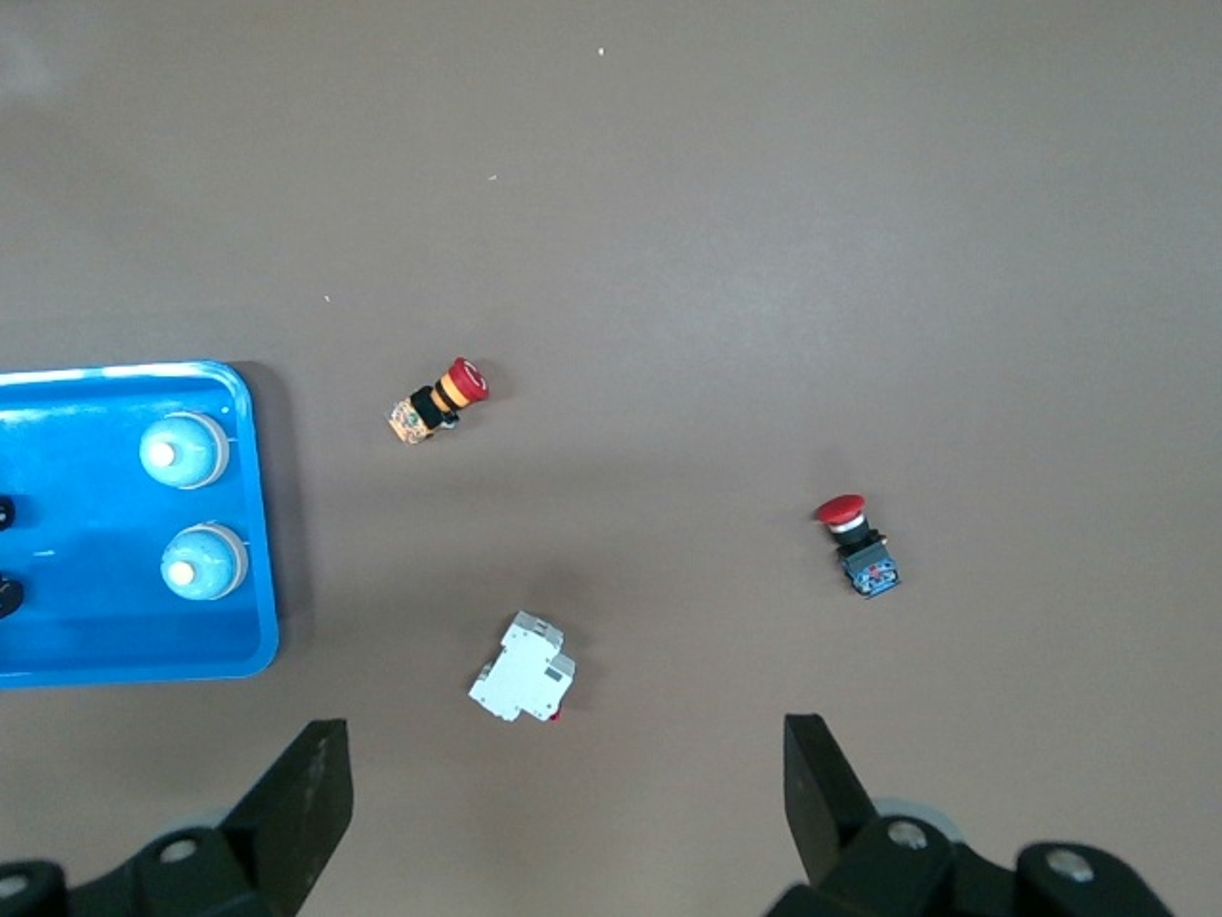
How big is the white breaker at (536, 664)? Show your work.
True size: about 8.2 cm
Edge pixels: (504, 718), (557, 629)
Size in the image = sqrt((557 - 504)^2 + (718 - 629)^2) = 104 px
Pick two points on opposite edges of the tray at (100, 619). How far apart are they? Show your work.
True size: about 26.3 cm
Edge pixels: (126, 367), (140, 681)
Size in the image = sqrt((140 - 126)^2 + (681 - 367)^2) = 314 px
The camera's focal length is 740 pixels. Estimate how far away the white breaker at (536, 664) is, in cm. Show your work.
Distance from the camera = focal length * true size / size in the image = 740 * 8.2 / 104 = 58.3 cm
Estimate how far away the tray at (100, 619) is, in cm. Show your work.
Distance from the camera = focal length * true size / size in the image = 740 * 26.3 / 314 = 62.0 cm
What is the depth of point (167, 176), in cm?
59.4
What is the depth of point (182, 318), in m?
0.608
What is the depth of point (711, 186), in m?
0.577
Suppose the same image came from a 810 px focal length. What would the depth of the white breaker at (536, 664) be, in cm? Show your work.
Distance from the camera = focal length * true size / size in the image = 810 * 8.2 / 104 = 63.9 cm
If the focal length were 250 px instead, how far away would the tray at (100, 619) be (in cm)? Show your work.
Distance from the camera = focal length * true size / size in the image = 250 * 26.3 / 314 = 20.9 cm
